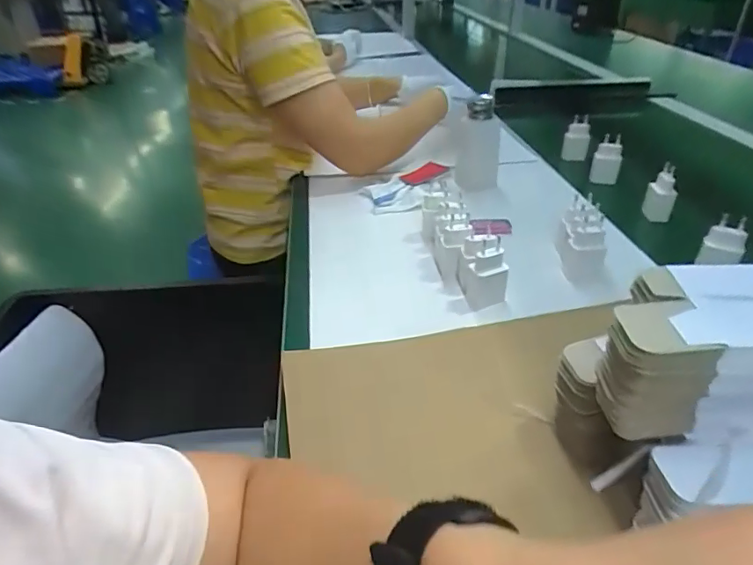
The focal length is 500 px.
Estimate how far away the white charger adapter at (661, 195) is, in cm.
71.4
